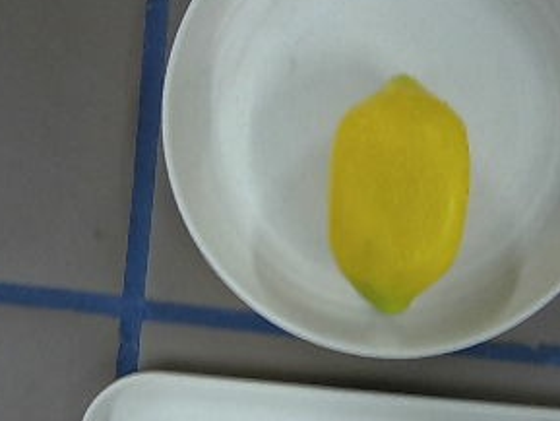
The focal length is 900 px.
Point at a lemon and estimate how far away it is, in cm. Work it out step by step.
Pixel: (402, 142)
Edges: (400, 76), (400, 311)
Span in pixels = 311 - 76 = 235 px
Real span ≈ 9.7 cm
Distance from the camera = focal length * real span / span in pixels = 900 * 9.7 / 235 = 37.1 cm
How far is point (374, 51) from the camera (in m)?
0.40
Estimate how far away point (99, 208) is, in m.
0.41
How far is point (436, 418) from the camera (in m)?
0.41
